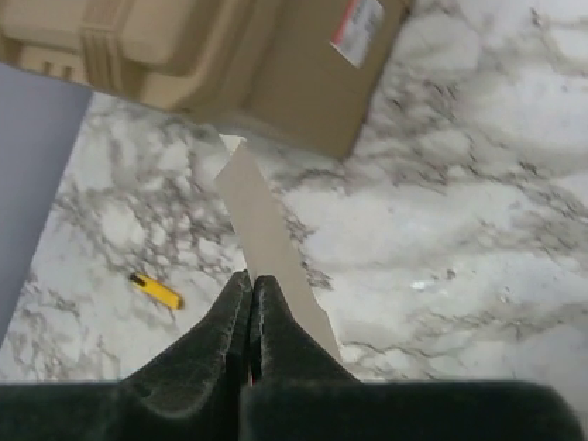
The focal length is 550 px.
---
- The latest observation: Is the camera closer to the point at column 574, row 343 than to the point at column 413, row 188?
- yes
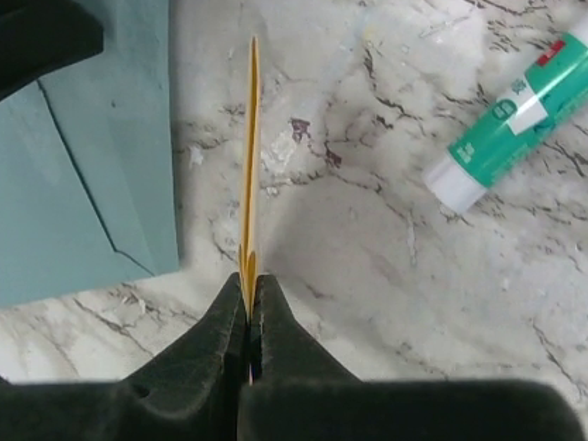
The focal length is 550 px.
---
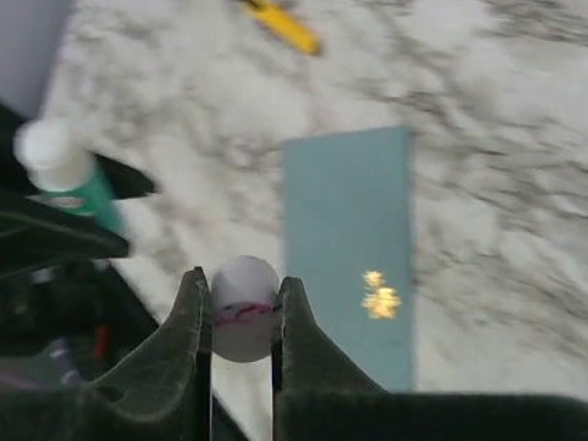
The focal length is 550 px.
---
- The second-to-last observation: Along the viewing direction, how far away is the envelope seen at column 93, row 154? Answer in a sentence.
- The photo places the envelope seen at column 93, row 154 at a depth of 24.1 cm.
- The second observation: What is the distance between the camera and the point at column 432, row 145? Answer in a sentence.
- The estimated depth of the point at column 432, row 145 from the camera is 19.3 cm.
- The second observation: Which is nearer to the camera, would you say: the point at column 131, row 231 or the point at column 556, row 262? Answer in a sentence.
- Weighing the point at column 131, row 231 against the point at column 556, row 262 for camera distance, the nearer is the point at column 556, row 262.
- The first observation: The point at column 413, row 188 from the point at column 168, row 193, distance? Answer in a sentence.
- Measured in 3D, the distance from the point at column 413, row 188 to the point at column 168, row 193 is 32.0 cm.
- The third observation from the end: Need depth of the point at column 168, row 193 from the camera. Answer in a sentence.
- The estimated depth of the point at column 168, row 193 from the camera is 64.9 cm.
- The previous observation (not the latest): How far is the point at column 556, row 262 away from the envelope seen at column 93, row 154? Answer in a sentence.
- The point at column 556, row 262 and the envelope seen at column 93, row 154 are 19.0 cm apart.
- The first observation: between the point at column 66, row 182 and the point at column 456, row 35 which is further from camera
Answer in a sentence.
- Comparing the point at column 456, row 35 and the point at column 66, row 182, the more distant object is the point at column 66, row 182.
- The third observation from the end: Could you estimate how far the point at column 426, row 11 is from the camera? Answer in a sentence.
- The point at column 426, row 11 has a depth from the camera of 47.7 cm.
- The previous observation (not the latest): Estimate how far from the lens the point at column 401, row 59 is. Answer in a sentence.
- The point at column 401, row 59 sits 18.9 cm from the camera.
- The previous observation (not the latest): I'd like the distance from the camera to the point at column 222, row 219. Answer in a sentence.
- From the lens, the point at column 222, row 219 is about 22.8 cm away.
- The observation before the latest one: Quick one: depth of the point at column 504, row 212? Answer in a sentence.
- The camera is separated from the point at column 504, row 212 by 19.0 cm.
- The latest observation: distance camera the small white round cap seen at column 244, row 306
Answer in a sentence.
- Along the camera's viewing axis, the small white round cap seen at column 244, row 306 is 13.4 cm out.
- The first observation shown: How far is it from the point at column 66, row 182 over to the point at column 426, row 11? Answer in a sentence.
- The Euclidean distance from the point at column 66, row 182 to the point at column 426, row 11 measures 58.7 cm.
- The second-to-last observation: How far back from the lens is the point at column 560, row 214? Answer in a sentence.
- The photo places the point at column 560, row 214 at a depth of 18.5 cm.
